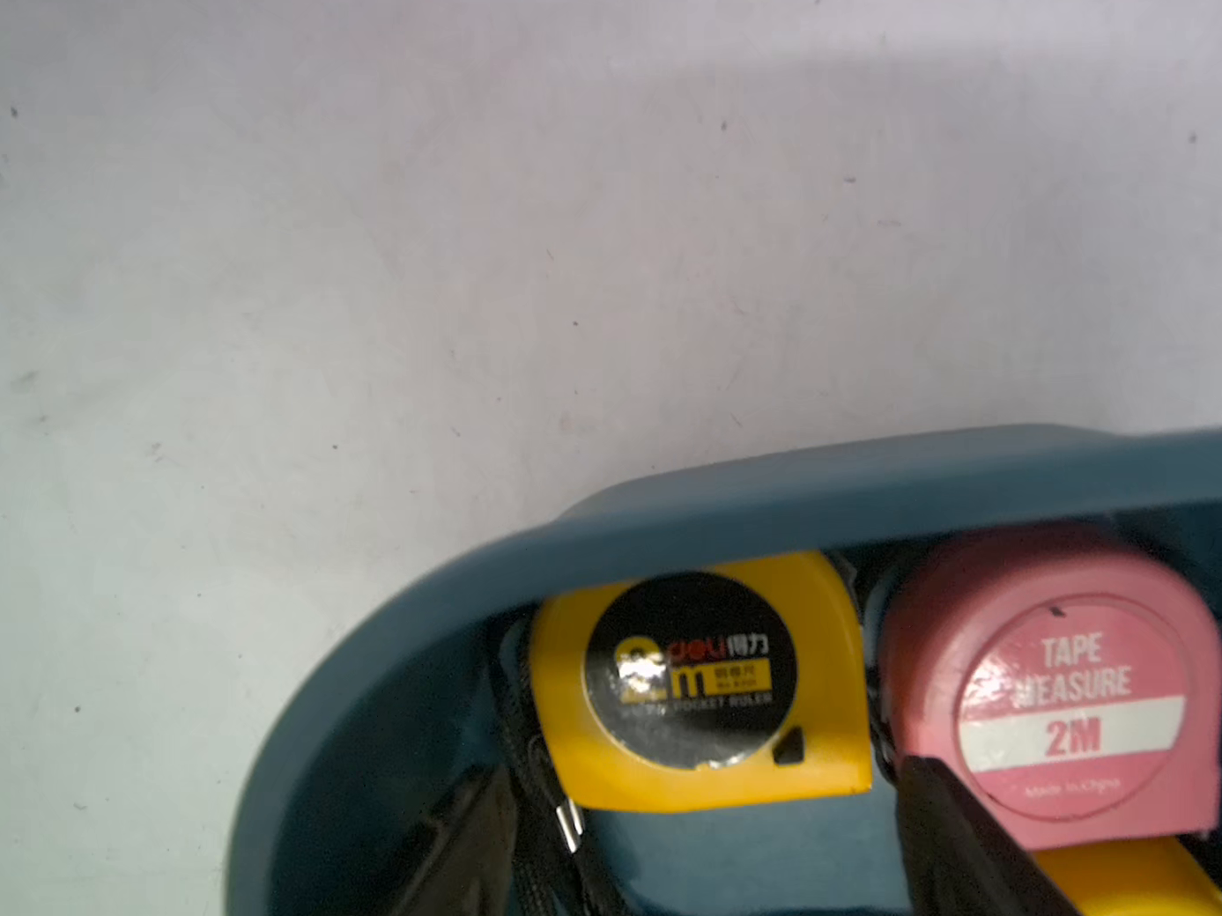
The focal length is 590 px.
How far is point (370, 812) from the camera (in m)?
0.076
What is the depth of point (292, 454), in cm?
11.8
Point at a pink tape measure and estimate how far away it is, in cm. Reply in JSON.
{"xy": [1049, 661], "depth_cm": 10.2}
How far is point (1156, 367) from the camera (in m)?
0.113
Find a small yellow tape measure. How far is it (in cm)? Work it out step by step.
Location: (697, 675)
Opposite edges: (535, 704), (863, 669)
Span in the image = √((863 - 535)² + (704 - 669)²) = 330 px
Physical span ≈ 5.3 cm
Distance = focal length · physical span / span in the image = 590 · 5.3 / 330 = 9.5 cm
